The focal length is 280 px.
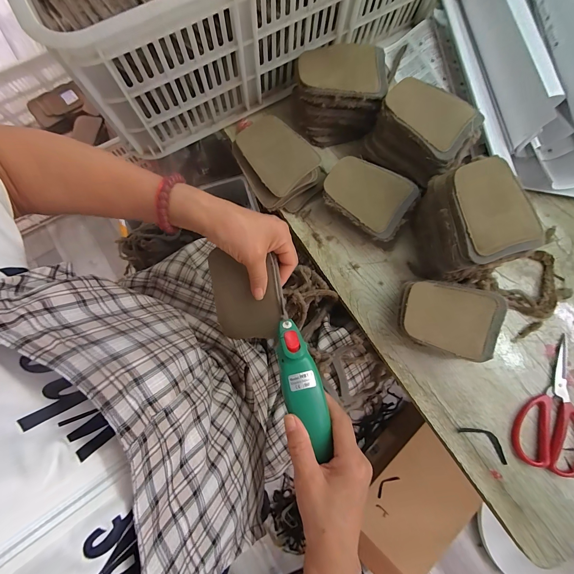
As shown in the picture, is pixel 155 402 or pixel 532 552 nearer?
pixel 155 402

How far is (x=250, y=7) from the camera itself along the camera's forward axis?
33.5 centimetres

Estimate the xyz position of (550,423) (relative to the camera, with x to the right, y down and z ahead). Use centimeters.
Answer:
(37.8, 19.5, 40.7)

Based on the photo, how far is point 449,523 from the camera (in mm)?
756

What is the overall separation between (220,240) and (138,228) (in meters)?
0.597

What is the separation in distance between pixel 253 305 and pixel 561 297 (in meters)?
0.484

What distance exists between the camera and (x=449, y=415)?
0.413 m

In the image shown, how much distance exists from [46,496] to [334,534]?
206mm

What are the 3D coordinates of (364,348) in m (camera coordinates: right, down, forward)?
(0.121, 0.095, 0.440)

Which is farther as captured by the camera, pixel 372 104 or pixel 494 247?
pixel 372 104

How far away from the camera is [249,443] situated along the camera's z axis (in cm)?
29.8

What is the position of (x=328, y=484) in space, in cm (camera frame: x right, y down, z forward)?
(3.5, 17.0, 24.4)

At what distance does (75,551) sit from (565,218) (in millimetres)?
710

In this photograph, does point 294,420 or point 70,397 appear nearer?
point 70,397

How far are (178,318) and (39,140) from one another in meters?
0.203

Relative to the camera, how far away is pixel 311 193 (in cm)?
45.3

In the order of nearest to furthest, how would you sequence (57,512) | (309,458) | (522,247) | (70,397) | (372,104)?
1. (57,512)
2. (70,397)
3. (309,458)
4. (522,247)
5. (372,104)

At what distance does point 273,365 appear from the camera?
1.462 feet

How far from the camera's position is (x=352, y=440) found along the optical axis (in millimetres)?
268

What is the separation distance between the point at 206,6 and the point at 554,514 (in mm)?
770

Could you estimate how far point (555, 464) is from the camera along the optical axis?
0.392 m

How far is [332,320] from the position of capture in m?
0.491

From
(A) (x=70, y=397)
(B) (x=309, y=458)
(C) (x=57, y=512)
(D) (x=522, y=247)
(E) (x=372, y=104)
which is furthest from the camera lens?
(E) (x=372, y=104)
